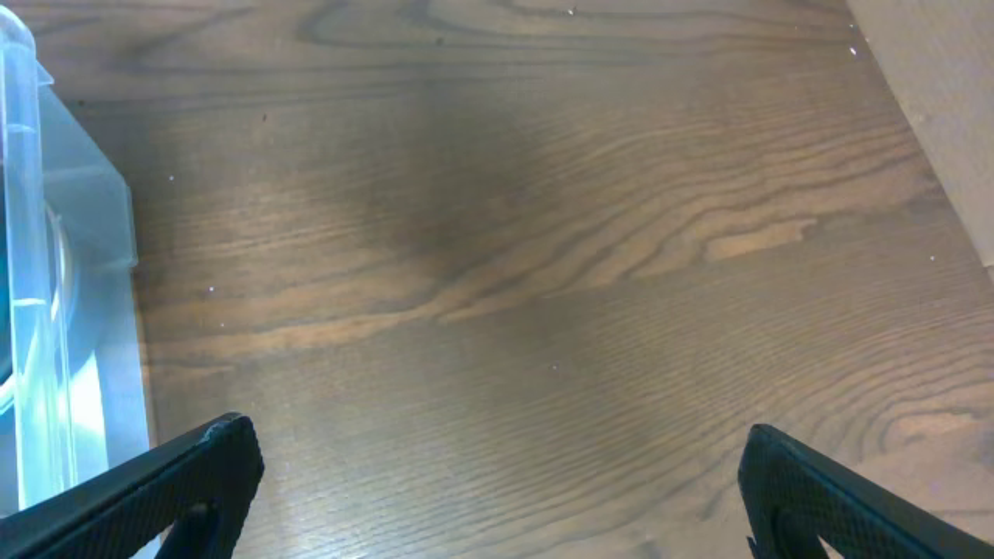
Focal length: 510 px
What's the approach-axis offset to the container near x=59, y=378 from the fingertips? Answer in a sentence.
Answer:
The remaining forward travel before the fingers are even with the container near x=59, y=378 is 9.2 centimeters.
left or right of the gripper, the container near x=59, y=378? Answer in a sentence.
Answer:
To center on the container near x=59, y=378, the arm must translate left.
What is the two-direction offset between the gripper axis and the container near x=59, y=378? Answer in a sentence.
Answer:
To line the gripper up with the container near x=59, y=378 in its own frame, it should move 17.4 centimeters left and 4.9 centimeters down.
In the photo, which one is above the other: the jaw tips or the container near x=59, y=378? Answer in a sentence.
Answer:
The container near x=59, y=378 appears above the jaw tips in the photo.
